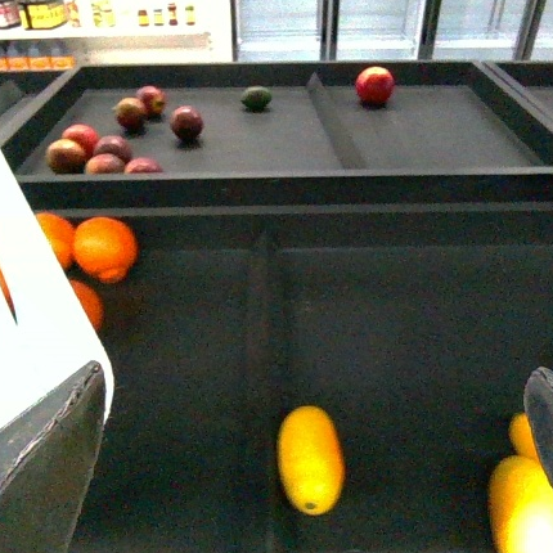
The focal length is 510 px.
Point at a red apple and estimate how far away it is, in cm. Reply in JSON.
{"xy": [374, 82], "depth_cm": 114.0}
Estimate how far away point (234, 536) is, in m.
0.447
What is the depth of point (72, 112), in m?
1.102
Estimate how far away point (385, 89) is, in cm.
114.0
